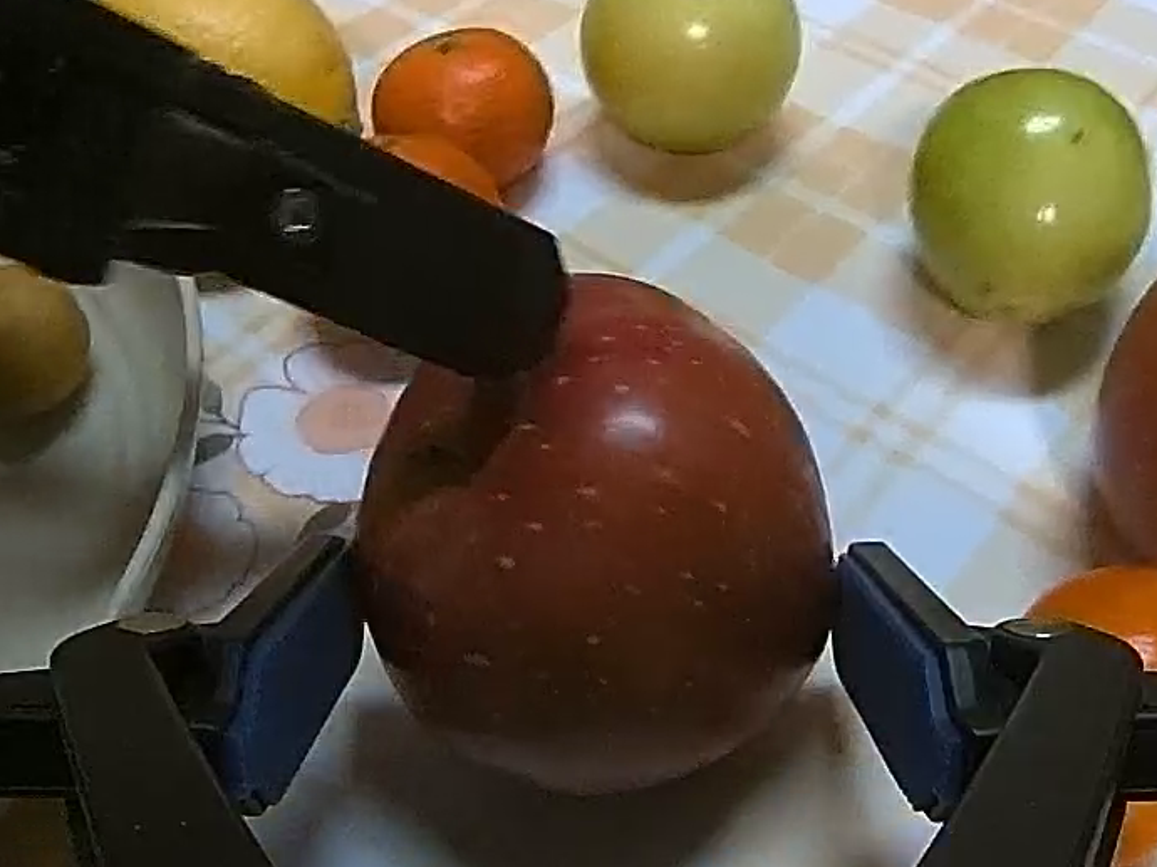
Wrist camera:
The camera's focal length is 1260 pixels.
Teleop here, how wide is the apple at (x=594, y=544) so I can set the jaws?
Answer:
5.0 cm.
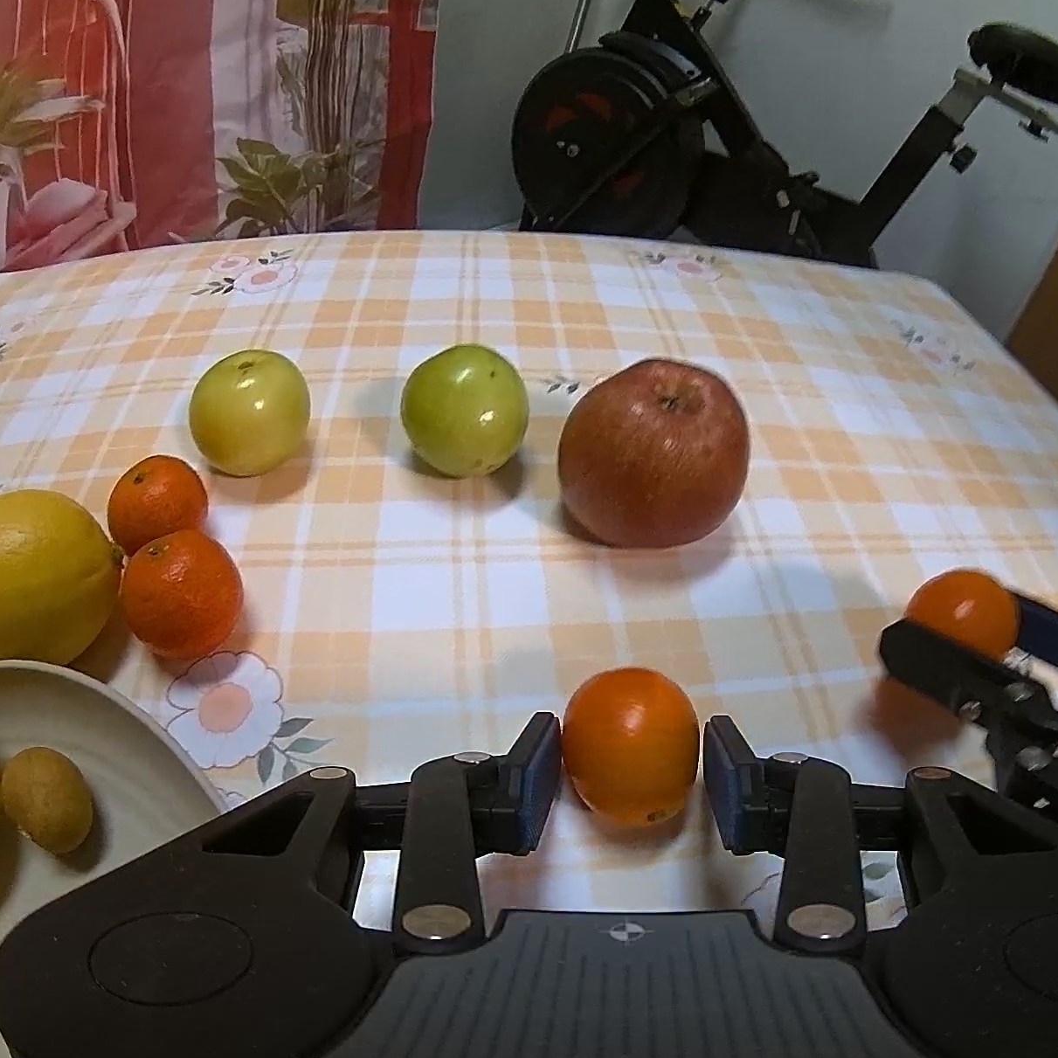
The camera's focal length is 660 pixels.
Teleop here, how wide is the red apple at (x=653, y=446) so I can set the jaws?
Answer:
6.2 cm.
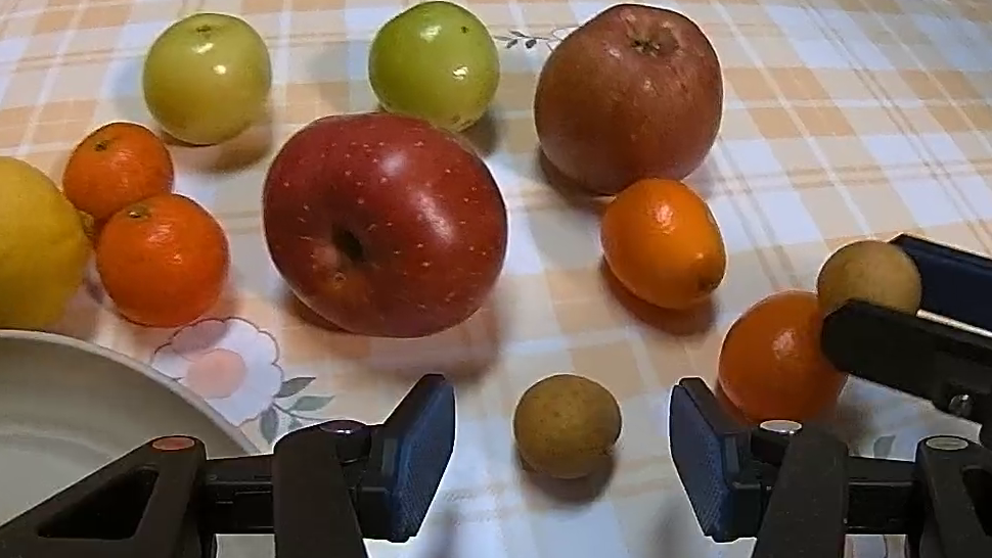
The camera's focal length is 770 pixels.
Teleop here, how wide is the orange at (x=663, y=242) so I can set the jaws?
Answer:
3.4 cm.
